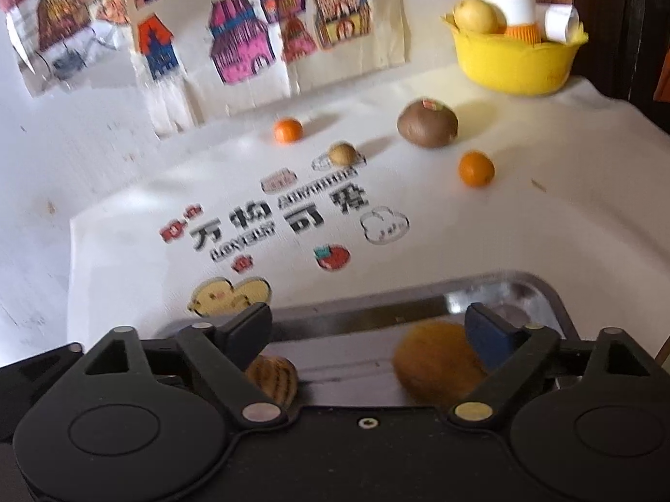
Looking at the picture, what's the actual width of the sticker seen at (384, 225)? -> approximately 39 mm
